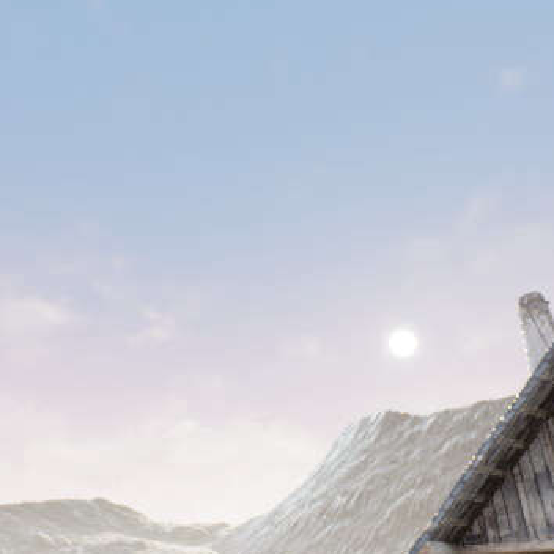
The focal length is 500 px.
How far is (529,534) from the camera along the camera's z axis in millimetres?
6335

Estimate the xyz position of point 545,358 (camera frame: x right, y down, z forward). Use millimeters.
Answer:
(3304, 1058, 6354)

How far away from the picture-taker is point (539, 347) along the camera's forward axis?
12447 millimetres

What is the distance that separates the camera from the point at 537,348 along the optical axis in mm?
12456

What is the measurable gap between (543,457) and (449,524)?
156 centimetres

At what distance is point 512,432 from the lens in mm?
6559

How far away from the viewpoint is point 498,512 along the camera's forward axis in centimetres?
674

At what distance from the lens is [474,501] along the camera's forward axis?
6.80 m

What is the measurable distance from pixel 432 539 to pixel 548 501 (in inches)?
62.3

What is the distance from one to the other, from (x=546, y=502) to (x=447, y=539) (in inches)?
57.4

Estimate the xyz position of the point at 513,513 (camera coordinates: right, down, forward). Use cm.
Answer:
(314, 319, 654)

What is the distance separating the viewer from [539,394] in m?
6.47

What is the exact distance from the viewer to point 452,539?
6.99 m

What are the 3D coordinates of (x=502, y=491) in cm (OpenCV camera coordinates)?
(309, 300, 679)

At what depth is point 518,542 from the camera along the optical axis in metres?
6.35

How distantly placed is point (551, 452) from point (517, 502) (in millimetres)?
818
